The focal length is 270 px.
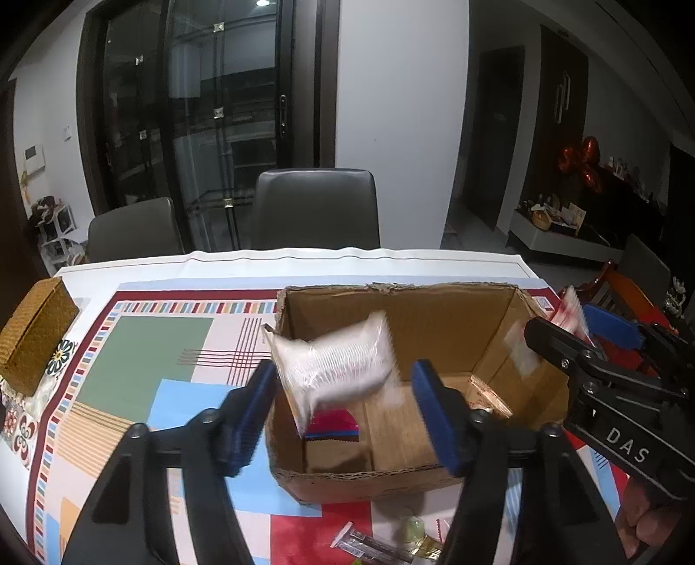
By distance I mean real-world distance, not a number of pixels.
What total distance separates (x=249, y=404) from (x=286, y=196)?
0.759m

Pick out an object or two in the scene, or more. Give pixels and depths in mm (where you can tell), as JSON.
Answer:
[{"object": "tan wrapped snack", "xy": [489, 398], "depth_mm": 262}, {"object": "open cardboard box", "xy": [369, 483], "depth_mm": 114}, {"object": "woven golden box", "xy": [35, 335]}, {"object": "white snack packet", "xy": [337, 367], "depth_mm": 105}, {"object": "patterned tablecloth", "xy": [139, 352], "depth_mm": 322}]

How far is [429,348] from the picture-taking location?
0.271 meters

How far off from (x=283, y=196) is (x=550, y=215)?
217.8cm

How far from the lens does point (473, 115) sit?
2440mm

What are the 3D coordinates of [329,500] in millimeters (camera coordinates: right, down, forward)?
(-11, 160, 164)

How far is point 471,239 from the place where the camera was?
7.479 feet

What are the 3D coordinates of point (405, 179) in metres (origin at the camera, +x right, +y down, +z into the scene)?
(0.290, -0.558, 1.176)

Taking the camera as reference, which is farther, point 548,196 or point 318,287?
point 548,196

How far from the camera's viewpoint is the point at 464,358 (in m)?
0.292

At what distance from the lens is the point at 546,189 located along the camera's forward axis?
1.821m

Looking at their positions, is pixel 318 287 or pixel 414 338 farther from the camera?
pixel 414 338

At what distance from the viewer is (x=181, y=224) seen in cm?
134.4

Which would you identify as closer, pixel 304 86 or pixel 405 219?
pixel 304 86

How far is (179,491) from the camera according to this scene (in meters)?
0.184

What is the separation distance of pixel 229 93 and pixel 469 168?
2901mm

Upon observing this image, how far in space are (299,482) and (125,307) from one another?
1.672 ft

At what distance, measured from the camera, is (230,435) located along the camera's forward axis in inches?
2.58
